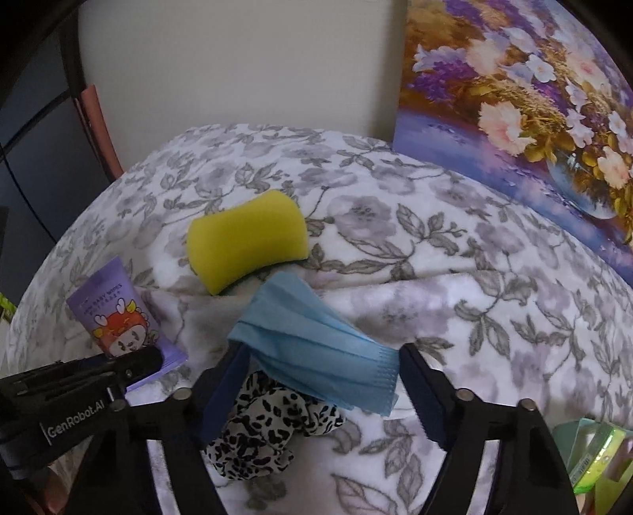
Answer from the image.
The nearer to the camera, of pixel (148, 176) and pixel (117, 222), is pixel (117, 222).
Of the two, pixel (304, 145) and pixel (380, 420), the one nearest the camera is pixel (380, 420).
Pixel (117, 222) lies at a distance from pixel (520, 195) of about 58.8 cm.
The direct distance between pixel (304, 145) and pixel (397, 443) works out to 37.4 cm.
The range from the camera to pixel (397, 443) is 12.0 cm.
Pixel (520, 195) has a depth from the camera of 24.6 cm.
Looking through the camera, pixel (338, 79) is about 30.8 cm away.
